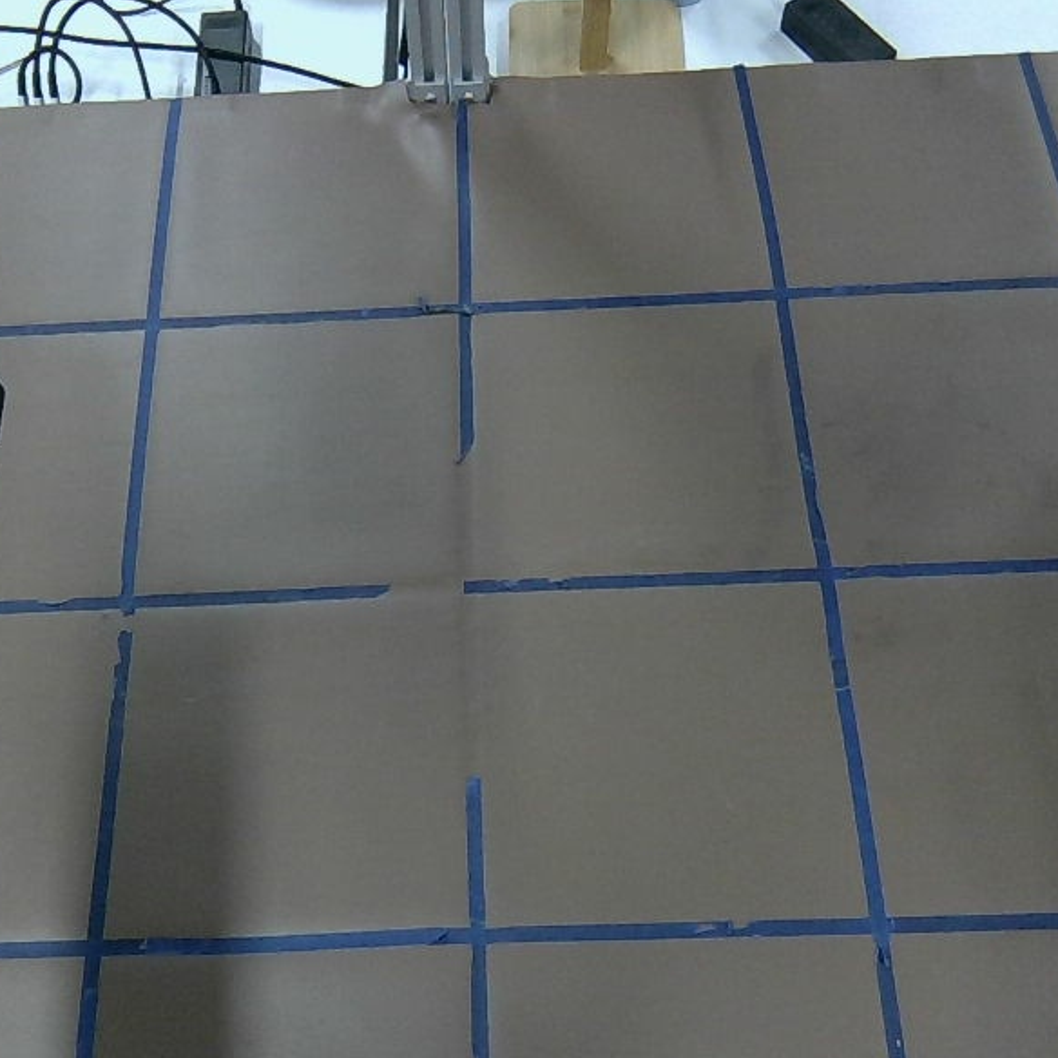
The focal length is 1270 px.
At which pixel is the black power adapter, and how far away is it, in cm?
(827, 29), 115.7 cm
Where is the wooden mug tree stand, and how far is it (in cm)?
(598, 31), 114.2 cm
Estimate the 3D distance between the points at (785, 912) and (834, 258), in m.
0.51
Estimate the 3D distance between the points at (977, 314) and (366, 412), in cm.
46.5
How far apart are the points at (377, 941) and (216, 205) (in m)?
0.61
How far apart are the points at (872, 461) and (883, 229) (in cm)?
21.2
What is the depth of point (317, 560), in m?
0.90
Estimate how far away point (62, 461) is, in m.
0.95
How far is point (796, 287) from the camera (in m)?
0.98
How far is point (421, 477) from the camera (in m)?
0.92
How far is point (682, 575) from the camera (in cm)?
87.8
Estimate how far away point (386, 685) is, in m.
0.86
